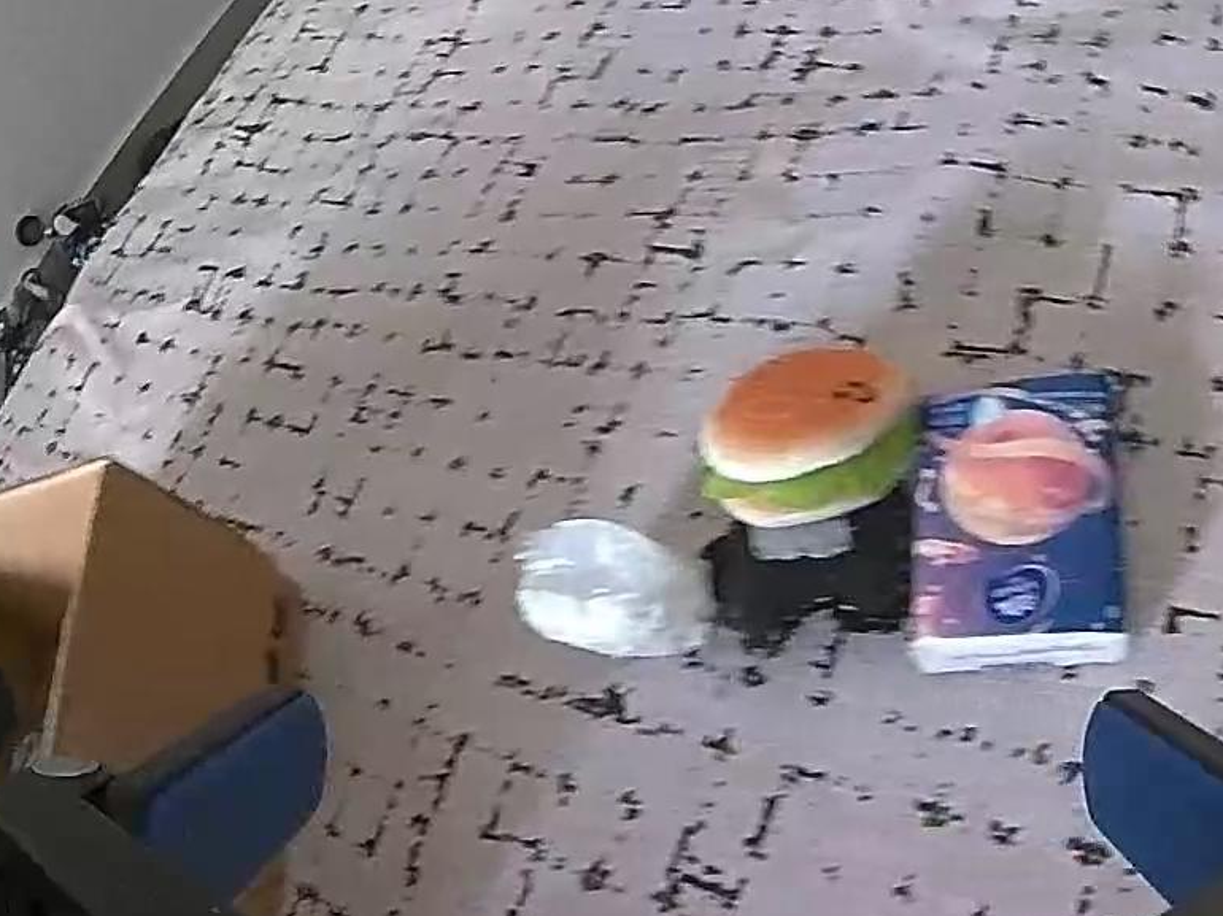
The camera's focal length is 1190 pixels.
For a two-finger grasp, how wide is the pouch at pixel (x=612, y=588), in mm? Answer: Roughly 34 millimeters.
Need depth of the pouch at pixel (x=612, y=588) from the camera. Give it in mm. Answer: Roughly 294 millimeters.
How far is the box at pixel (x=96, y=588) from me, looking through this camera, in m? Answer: Roughly 0.304 meters.
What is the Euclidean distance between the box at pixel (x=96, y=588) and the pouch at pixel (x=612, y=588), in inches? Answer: Roughly 5.9 inches.
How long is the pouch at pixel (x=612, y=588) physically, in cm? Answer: Roughly 5.2 centimeters.
